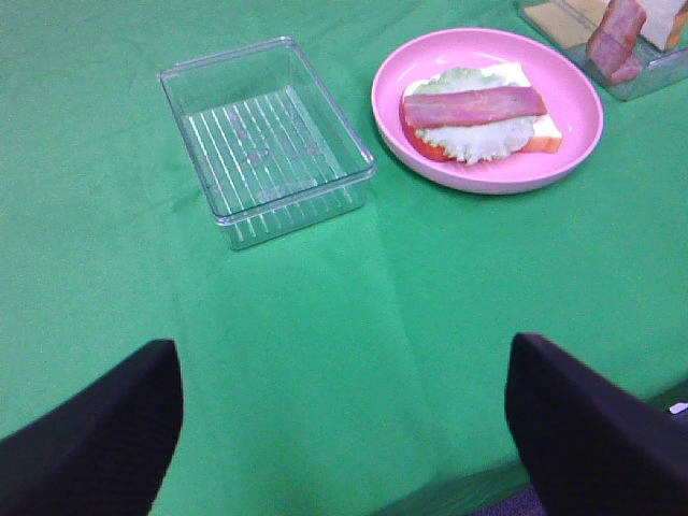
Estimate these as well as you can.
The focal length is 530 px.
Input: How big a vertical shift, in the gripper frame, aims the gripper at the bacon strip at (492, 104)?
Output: Up: 11 mm.
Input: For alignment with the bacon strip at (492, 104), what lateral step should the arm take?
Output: Right: 143 mm.
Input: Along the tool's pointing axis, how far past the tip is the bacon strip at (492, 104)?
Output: Approximately 392 mm.
